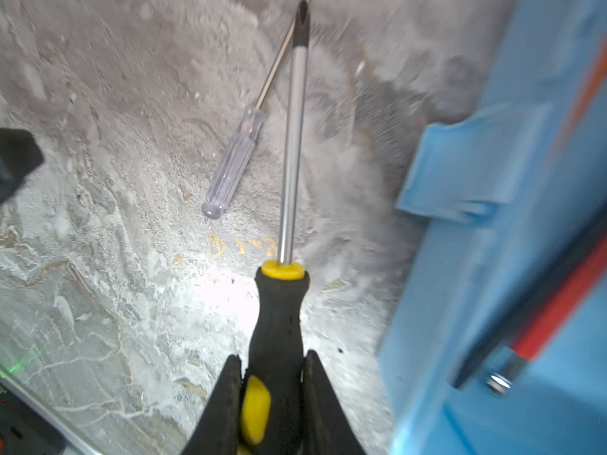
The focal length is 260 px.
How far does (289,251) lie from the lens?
0.312 ft

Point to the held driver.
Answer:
(287,220)

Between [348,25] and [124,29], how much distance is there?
16.3 centimetres

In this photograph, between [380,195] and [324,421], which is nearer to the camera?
[324,421]

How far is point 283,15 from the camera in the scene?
166 millimetres

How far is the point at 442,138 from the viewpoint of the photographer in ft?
0.507

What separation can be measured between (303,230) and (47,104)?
23.2cm

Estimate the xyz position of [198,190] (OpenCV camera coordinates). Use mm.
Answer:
(-79, -25, 179)

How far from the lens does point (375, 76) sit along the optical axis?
0.167 meters

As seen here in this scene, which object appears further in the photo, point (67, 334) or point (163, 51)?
point (67, 334)

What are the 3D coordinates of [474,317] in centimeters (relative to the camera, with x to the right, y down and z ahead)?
(6.1, 3.1, 10.5)

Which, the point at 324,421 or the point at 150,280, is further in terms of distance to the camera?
the point at 150,280

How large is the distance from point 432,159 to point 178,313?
0.199m

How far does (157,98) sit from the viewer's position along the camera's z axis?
0.572 feet

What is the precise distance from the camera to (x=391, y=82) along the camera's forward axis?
0.167 m

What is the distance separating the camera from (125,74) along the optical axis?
17.4 cm

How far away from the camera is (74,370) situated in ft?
0.649

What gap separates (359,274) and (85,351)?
0.237m
